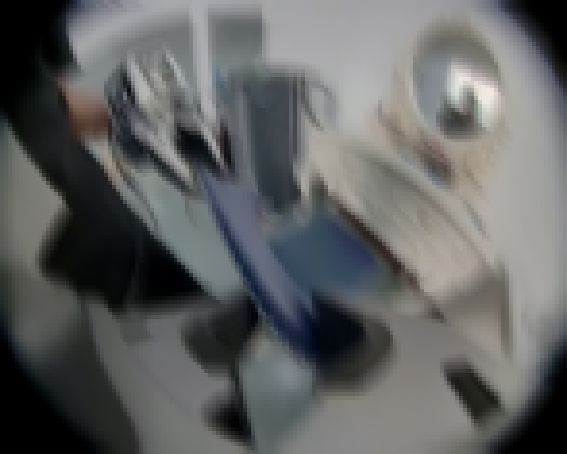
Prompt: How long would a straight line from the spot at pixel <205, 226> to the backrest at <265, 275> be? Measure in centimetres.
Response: 125.2 centimeters

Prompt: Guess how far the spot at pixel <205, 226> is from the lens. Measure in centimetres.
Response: 110.7 centimeters

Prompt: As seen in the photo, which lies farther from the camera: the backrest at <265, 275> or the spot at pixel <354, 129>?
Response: the spot at pixel <354, 129>

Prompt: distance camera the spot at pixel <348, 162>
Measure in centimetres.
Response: 54.5 centimeters

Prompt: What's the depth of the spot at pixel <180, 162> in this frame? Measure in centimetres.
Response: 13.5 centimeters

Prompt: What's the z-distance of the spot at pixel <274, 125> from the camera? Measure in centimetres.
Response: 68.5 centimeters

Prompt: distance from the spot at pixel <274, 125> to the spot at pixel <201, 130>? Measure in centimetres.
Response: 69.2 centimeters

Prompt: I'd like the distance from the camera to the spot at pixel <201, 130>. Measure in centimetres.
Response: 16.3 centimeters

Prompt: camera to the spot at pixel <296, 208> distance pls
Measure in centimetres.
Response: 126.1 centimeters

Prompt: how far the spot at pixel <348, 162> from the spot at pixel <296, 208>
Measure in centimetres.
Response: 74.8 centimeters

